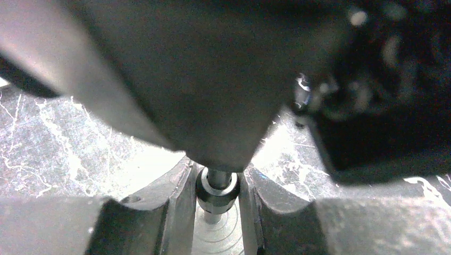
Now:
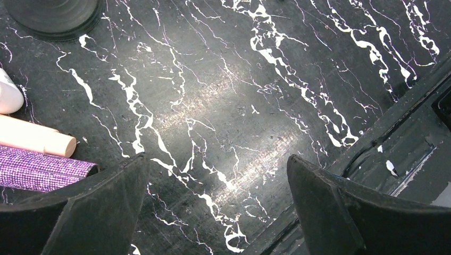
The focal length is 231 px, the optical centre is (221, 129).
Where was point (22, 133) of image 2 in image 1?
out of view
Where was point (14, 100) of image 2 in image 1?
out of view
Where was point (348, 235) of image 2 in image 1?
on the gripper
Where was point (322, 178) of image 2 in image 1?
on the gripper
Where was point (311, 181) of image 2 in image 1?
on the gripper
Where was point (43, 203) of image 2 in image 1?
on the gripper
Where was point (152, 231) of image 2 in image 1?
out of view
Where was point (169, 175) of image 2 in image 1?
out of view
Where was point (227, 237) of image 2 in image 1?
out of view
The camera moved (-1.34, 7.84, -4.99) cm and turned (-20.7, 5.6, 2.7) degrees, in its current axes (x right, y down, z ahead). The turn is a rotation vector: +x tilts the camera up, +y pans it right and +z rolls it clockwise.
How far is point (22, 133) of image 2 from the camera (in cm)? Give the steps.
In image 1: out of view, so can't triangulate
Estimated depth ≈ 24.3 cm
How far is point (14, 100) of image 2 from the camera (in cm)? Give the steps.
In image 1: out of view, so can't triangulate
Estimated depth ≈ 25.1 cm
